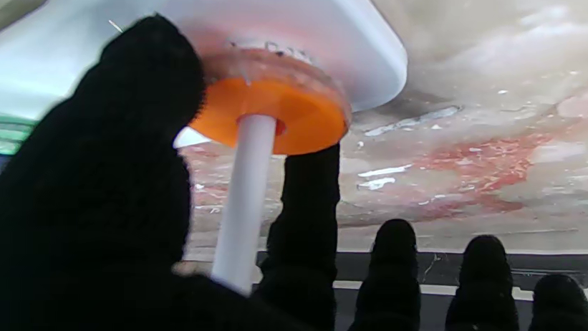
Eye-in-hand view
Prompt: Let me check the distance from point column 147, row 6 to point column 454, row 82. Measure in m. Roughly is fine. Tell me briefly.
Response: My estimate is 0.10 m.

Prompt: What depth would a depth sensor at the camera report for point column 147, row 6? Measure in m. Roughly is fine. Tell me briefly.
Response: The depth is 0.10 m.

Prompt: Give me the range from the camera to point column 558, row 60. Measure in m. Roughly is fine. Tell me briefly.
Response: That's 0.12 m.

